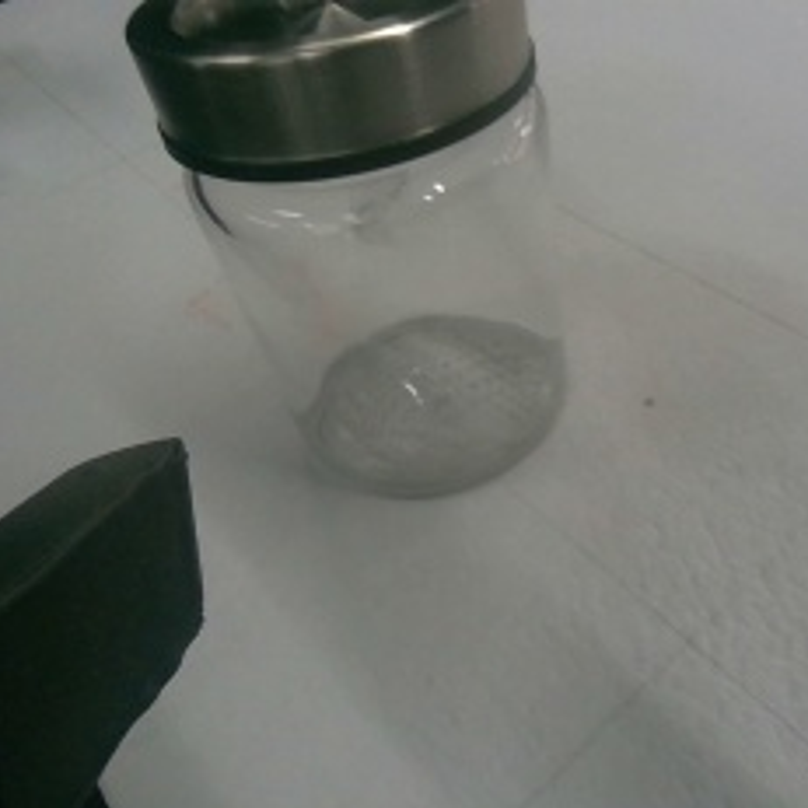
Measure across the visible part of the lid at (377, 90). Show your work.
True size ≈ 6.2 cm
Edge pixels: (152, 90), (526, 90)
Size in the image = 526 - 152 = 374 px
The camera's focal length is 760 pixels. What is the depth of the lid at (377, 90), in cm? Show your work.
Depth = focal length · true size / size in the image = 760 · 6.2 / 374 = 12.6 cm
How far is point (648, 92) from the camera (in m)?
0.31
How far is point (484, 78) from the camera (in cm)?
12.5
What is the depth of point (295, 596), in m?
0.18
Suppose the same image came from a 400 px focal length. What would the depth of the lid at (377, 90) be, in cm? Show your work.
Depth = focal length · true size / size in the image = 400 · 6.2 / 374 = 6.6 cm
